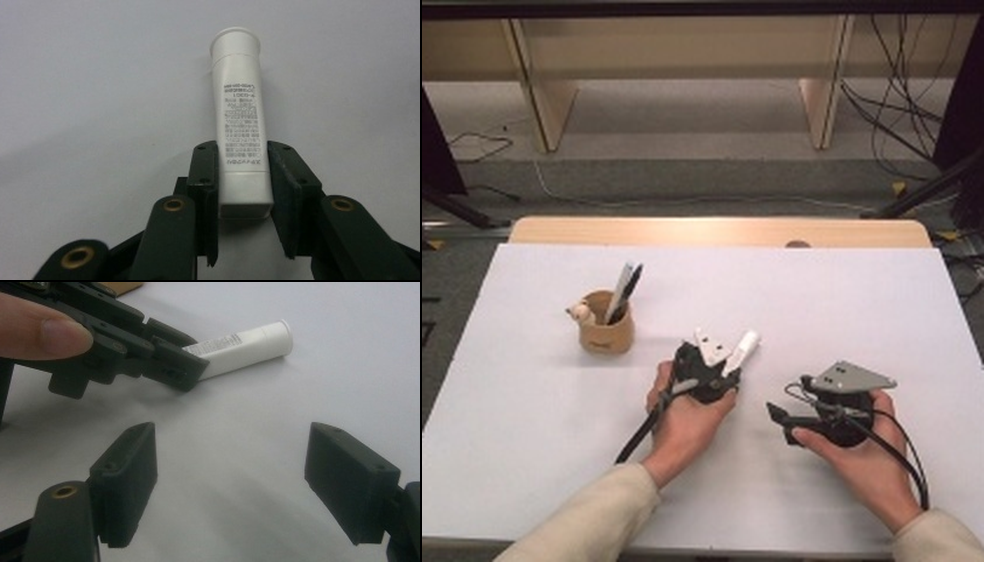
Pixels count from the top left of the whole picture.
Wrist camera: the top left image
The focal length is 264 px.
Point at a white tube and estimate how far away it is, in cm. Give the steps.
Location: (241, 121)
Edge pixels: (216, 124), (263, 122)
Span in pixels = sqrt((263 - 216)^2 + (124 - 122)^2) = 47 px
Real span ≈ 1.6 cm
Distance = focal length * real span / span in pixels = 264 * 1.6 / 47 = 9.0 cm
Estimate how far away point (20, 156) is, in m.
0.121
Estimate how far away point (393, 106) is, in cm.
14.2
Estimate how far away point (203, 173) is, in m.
0.074
